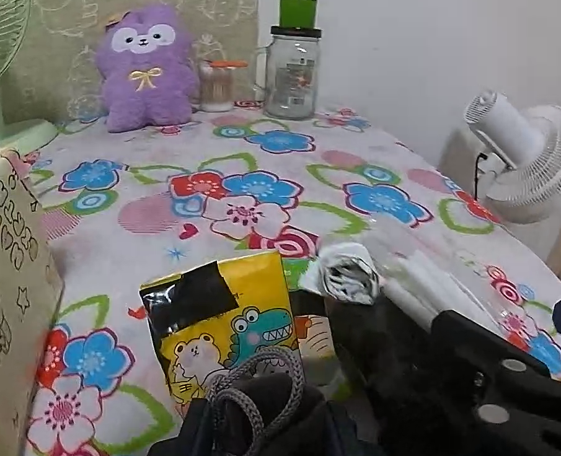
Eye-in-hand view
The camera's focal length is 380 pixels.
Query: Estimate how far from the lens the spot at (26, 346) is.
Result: 14.3 centimeters.
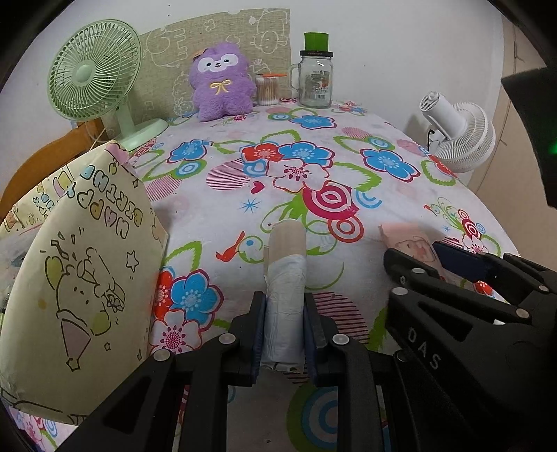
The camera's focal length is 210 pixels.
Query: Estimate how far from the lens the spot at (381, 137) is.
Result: 29.7 centimeters.
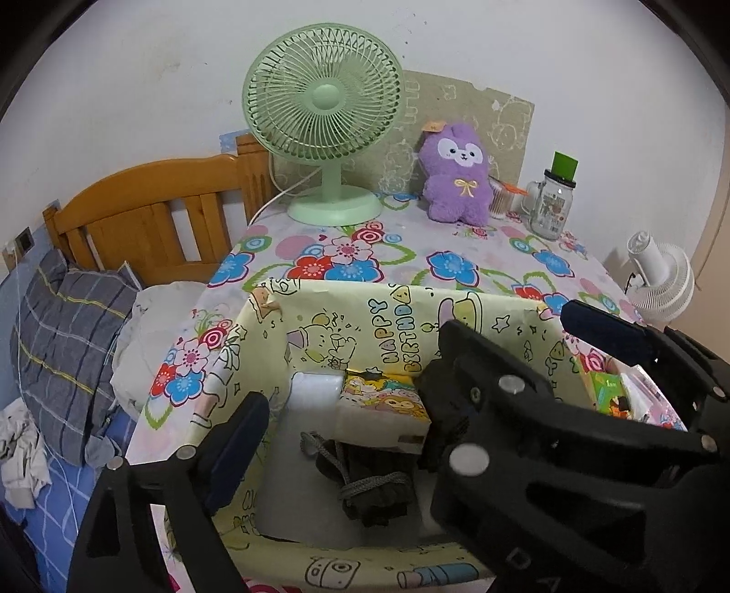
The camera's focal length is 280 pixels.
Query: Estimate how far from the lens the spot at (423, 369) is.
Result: 20.3 centimeters.
